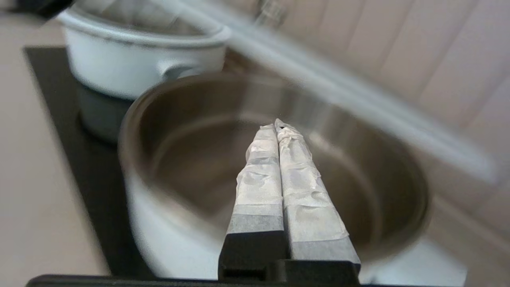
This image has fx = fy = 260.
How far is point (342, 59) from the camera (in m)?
0.487
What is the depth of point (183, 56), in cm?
45.3
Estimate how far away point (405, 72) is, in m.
0.406
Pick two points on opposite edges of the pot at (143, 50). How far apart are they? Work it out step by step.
Actual size ≈ 29.7 cm
Opposite edges: (67, 50), (225, 50)
Size in pixels = 225 − 67 = 158 px
